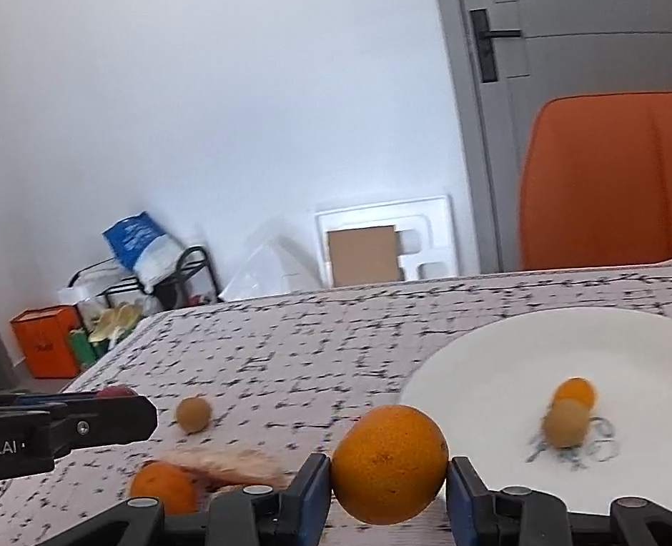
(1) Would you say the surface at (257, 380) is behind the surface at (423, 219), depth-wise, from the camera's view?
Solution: No
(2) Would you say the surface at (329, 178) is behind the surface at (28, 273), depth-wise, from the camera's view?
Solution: No
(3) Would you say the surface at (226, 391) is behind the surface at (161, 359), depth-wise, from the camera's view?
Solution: No
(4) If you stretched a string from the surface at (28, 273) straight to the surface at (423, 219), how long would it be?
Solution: ~1.99m
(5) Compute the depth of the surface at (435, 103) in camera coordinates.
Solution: ~1.62m
